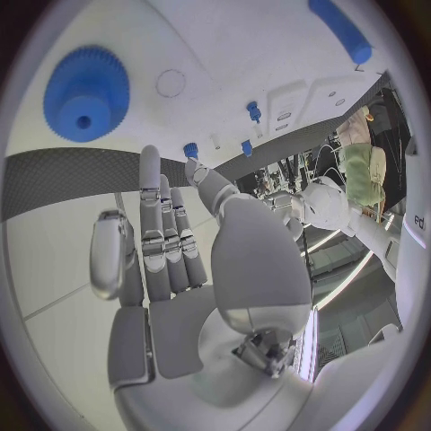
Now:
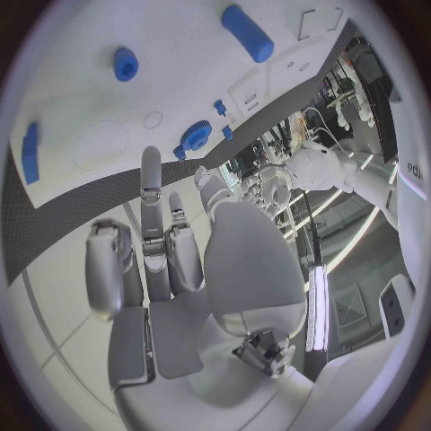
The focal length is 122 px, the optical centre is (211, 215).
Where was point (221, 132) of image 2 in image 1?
[240, 145]
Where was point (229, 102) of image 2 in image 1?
[263, 111]
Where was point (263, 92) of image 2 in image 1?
[296, 115]
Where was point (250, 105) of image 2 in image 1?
[280, 124]
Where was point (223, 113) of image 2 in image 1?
[256, 119]
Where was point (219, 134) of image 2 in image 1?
[238, 146]
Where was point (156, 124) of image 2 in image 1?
[174, 96]
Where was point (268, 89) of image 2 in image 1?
[301, 113]
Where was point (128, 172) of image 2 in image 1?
[123, 155]
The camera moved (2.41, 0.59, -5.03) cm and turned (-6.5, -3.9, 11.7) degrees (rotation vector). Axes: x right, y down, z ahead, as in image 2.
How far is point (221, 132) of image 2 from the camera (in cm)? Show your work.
Same point in image 1: (240, 145)
Lens distortion: too large to triangulate
Depth: about 27.8 cm
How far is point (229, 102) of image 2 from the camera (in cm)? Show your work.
Same point in image 1: (263, 111)
Lens distortion: too large to triangulate
Depth: about 17.2 cm
